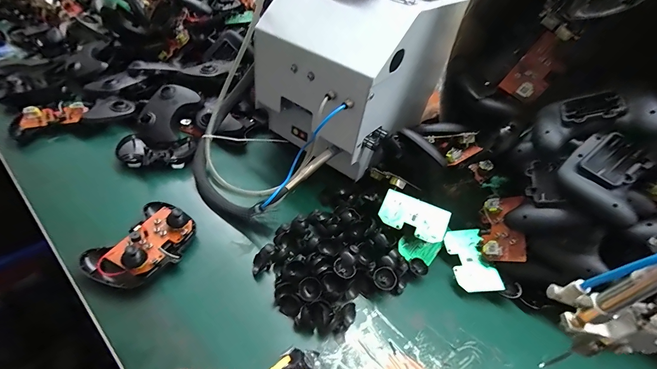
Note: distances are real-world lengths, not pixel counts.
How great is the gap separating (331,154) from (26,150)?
0.535 meters

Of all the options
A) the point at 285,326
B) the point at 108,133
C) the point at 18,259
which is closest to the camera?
the point at 285,326

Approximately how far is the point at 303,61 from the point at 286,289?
1.012 ft

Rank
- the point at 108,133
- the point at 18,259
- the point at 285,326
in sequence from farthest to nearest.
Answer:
the point at 18,259
the point at 108,133
the point at 285,326

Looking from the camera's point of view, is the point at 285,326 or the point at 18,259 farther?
the point at 18,259

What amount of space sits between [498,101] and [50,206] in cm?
83.7

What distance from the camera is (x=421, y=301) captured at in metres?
0.391

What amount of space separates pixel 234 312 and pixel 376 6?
0.582 m

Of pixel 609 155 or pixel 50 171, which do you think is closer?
pixel 609 155

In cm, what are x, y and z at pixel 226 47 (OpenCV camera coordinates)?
(-24.6, -33.3, 72.1)

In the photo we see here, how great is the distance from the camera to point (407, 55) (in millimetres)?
423

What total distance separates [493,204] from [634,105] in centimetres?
18.6

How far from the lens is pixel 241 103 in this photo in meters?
0.638

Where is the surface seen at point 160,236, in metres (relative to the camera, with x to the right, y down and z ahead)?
(-0.216, 0.067, 0.381)

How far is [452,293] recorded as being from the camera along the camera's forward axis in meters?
0.402

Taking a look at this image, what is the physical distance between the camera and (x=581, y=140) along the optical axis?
14.33 inches

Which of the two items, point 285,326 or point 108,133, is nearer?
point 285,326

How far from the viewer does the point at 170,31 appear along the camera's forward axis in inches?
29.83

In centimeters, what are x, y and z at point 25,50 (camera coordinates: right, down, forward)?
(-77.0, -34.2, 75.2)

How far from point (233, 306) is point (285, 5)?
1.495 feet

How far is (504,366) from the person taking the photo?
0.350 metres

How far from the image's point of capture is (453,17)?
0.504 m

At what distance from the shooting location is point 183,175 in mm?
510
